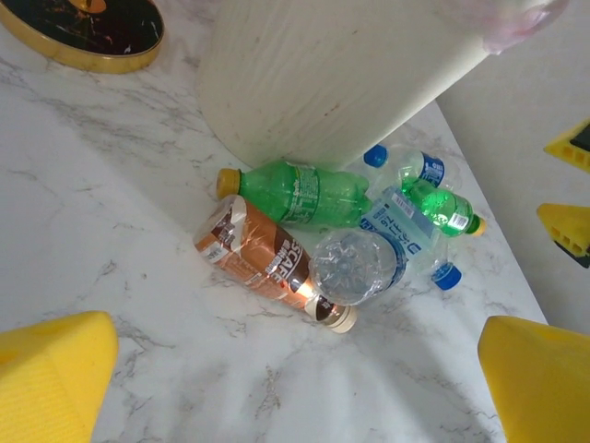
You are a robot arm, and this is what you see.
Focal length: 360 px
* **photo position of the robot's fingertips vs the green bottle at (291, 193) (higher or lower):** lower
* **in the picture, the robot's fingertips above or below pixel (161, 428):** above
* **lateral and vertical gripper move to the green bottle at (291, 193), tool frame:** 0.007 meters left / 0.075 meters down
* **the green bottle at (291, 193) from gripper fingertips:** 0.254 meters
